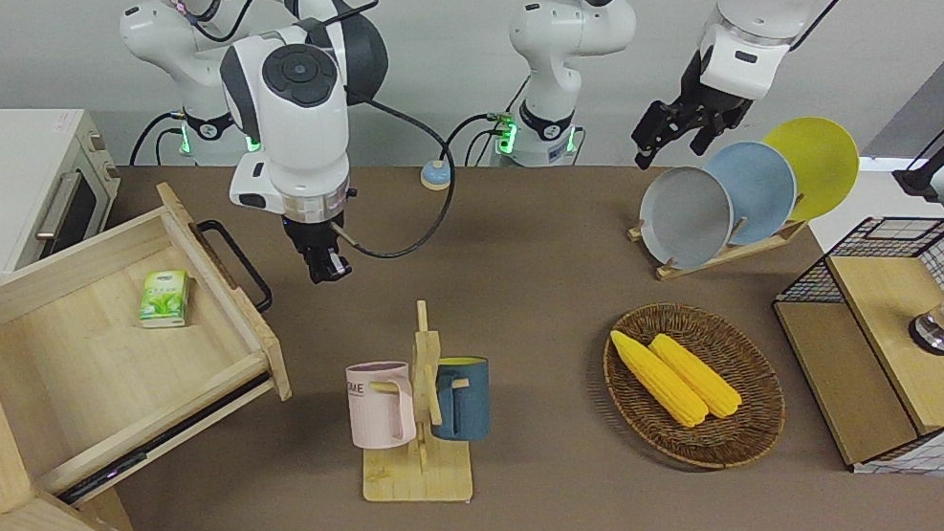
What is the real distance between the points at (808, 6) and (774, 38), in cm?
3.7
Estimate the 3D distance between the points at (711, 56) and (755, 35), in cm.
4.3
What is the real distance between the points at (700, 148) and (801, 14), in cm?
23.5
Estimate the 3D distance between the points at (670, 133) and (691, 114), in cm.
3.1
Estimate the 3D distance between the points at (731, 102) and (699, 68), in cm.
5.5
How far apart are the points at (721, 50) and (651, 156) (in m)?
0.171
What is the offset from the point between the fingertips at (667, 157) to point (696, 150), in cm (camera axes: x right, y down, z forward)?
4.3, -1.0, 0.5
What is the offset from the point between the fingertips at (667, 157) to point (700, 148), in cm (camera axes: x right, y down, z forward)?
4.5, -1.1, -0.2
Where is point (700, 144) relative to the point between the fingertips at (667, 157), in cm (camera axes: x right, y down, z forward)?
4.4, -1.6, -0.4
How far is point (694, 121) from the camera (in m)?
0.715
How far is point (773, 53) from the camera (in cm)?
60.5
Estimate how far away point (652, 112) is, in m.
0.711
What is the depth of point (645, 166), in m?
0.778
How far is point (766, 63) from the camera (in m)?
0.602
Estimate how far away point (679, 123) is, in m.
0.724
